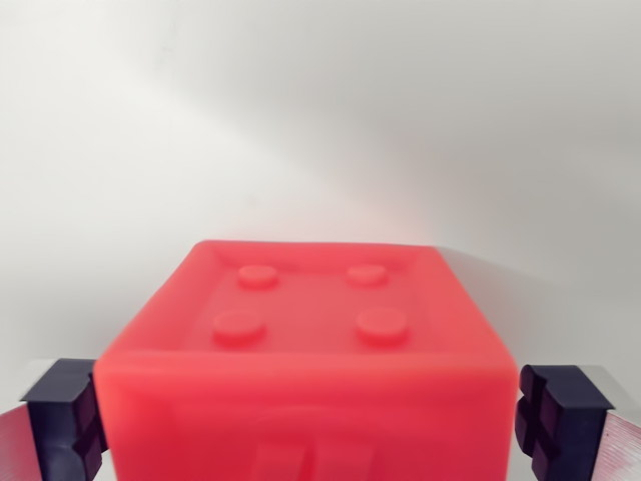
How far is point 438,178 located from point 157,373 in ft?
0.230

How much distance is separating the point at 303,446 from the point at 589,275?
0.080 m

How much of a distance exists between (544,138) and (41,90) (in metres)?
0.105

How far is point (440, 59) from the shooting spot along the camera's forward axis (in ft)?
0.337

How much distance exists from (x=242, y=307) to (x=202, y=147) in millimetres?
40

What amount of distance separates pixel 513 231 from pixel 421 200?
22mm

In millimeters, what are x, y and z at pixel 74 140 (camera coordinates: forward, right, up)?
(108, -53, 21)

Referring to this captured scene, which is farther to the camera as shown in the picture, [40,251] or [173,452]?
[40,251]

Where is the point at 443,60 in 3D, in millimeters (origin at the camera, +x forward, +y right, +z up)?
(103, 23, 37)

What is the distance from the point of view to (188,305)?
8.4cm

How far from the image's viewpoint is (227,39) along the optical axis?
10.2 centimetres

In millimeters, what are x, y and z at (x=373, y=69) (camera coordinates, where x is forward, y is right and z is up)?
(103, 9, 35)

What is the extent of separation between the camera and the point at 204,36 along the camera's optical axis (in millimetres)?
102

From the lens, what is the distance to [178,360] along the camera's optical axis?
67 millimetres

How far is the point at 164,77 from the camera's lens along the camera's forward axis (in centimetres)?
10.4

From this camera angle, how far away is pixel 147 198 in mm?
111

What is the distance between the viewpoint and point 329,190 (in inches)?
4.34

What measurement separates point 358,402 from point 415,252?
1.91 inches

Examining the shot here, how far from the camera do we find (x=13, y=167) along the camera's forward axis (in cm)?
10.9

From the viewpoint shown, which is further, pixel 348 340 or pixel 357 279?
pixel 357 279

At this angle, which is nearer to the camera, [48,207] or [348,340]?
[348,340]
